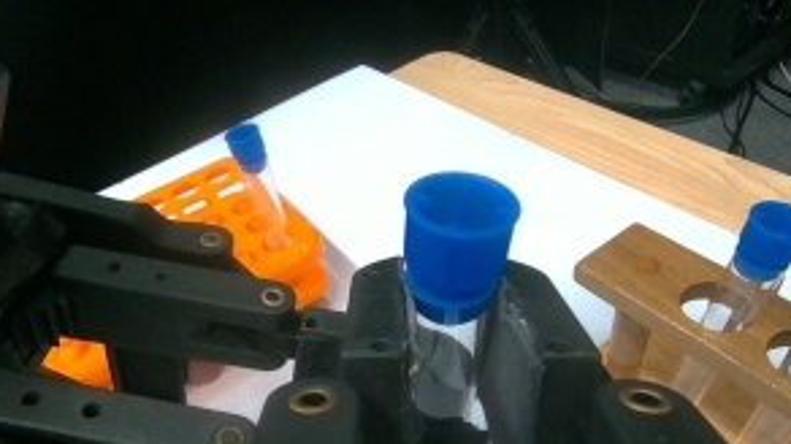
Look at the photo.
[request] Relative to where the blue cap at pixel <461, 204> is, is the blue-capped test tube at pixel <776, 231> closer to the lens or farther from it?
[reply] Farther
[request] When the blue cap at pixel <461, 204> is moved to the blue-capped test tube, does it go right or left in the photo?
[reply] Right
